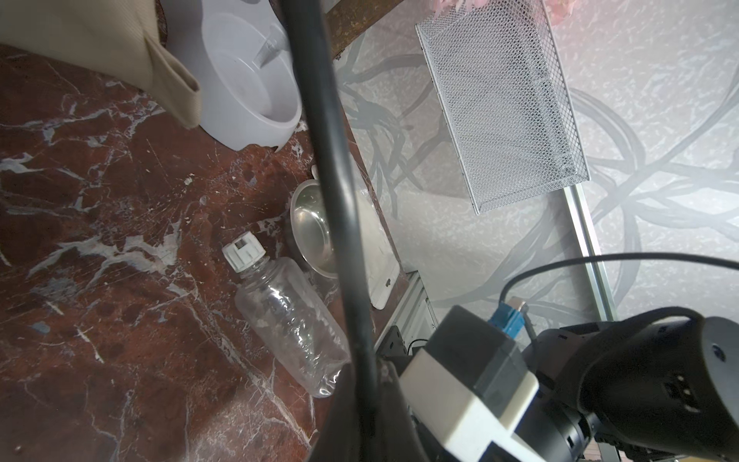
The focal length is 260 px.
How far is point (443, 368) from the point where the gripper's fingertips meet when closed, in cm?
3.1

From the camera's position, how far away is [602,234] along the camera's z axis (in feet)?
1.711

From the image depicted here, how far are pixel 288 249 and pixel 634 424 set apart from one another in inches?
13.27

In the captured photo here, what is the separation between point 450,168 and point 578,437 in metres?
0.524

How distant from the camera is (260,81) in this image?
0.375 meters

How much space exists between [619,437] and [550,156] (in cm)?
47.0

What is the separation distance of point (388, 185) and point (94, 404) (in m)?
0.605

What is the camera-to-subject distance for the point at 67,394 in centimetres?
16.5

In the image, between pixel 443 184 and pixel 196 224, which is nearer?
pixel 196 224

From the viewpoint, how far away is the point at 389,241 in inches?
24.25

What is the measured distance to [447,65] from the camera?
21.00 inches

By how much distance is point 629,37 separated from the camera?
17.17 inches

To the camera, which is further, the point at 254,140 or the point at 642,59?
the point at 642,59

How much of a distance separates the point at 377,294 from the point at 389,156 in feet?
1.105

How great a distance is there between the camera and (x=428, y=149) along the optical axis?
24.39 inches

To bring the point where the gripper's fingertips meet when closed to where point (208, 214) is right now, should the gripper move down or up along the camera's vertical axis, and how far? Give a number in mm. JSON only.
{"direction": "up", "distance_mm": 65}

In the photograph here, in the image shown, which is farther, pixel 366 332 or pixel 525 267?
pixel 525 267

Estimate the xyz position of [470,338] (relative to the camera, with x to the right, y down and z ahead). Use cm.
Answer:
(4.2, 4.1, 10.5)

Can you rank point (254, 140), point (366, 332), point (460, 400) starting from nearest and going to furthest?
point (366, 332)
point (460, 400)
point (254, 140)

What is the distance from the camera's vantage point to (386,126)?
64.7cm

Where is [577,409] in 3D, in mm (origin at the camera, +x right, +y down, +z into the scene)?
(131, 105, 161)

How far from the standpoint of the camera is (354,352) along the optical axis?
64 millimetres

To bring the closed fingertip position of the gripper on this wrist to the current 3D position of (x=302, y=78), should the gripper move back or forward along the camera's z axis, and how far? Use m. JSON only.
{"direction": "back", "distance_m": 0.053}

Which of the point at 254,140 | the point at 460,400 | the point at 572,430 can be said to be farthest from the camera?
the point at 254,140

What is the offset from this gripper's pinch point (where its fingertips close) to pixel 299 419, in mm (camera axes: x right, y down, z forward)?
(-78, 152, 201)

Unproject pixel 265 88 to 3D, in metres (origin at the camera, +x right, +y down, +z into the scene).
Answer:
(-0.150, -0.193, 0.379)

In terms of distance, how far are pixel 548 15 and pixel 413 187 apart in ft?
1.217
